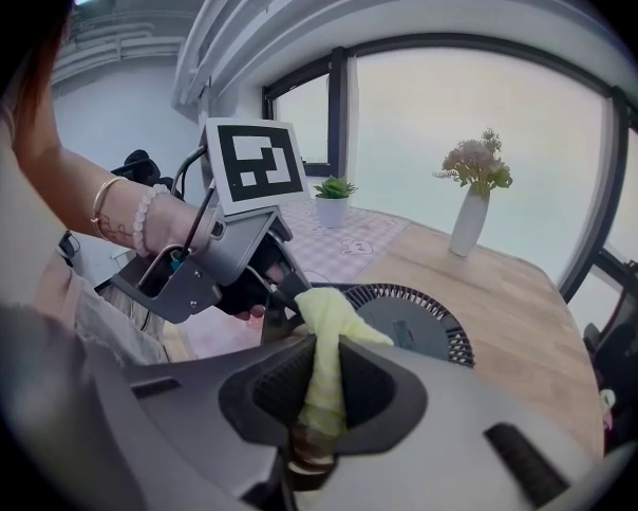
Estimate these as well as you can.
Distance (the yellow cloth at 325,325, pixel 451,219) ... 104.8 centimetres
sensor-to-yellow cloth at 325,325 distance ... 10.5 centimetres
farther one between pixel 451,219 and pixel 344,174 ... pixel 344,174
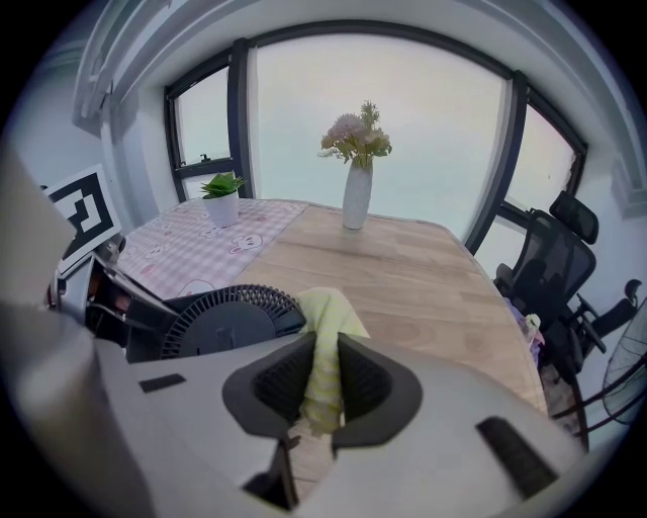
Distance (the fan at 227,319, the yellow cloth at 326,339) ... 8.5 centimetres
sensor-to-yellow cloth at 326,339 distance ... 9.8 centimetres
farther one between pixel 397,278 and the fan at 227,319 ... pixel 397,278
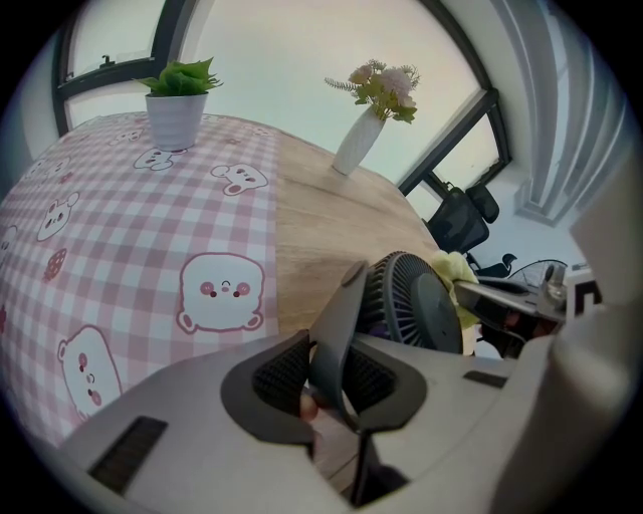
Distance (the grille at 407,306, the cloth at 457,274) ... 11.3 centimetres
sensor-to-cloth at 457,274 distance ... 14.6 centimetres
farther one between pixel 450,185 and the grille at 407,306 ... pixel 450,185
